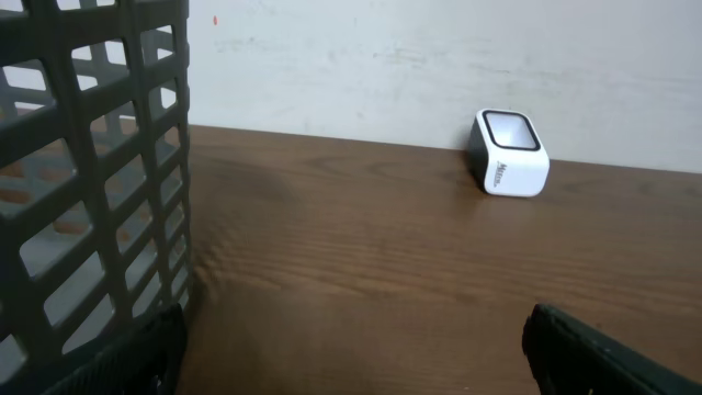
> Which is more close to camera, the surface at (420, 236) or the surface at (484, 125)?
surface at (420, 236)
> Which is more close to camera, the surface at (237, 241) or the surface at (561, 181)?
surface at (237, 241)
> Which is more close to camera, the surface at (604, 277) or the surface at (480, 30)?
surface at (604, 277)
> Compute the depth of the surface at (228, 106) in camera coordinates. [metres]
0.571
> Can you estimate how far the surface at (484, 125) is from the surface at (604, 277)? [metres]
0.242
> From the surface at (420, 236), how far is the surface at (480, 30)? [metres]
0.333
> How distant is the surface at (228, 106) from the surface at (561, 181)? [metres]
0.543
